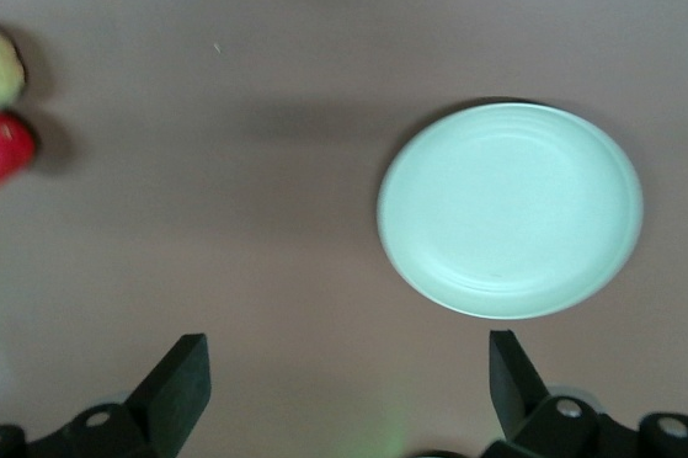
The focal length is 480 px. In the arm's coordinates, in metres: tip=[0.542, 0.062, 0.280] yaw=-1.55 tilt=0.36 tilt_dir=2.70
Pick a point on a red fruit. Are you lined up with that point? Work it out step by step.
Red fruit: pixel (10, 143)
Spot straight below the gripper: (417, 100)
Offset right in the picture ~ -0.379 m
Offset up in the picture ~ -0.039 m
Picture right, in the arm's axes = (cos(yaw), sin(yaw)) = (cos(-1.55), sin(-1.55)) = (0.021, -1.000)
Picture up, in the arm's axes = (-sin(yaw), cos(yaw)) = (1.000, 0.021)
Move = offset right * picture right + offset up * picture up = -0.379 * (0.021, -1.000) + (-0.039) * (1.000, 0.021) = (-0.047, 0.378) m
Goal = tip + move = (0.542, 0.062) + (-0.047, 0.378) = (0.495, 0.440) m
Length of the move = sqrt((-0.047)**2 + 0.378**2) = 0.381 m
Lined up (within 0.02 m)? 0.381 >= 0.02, so no
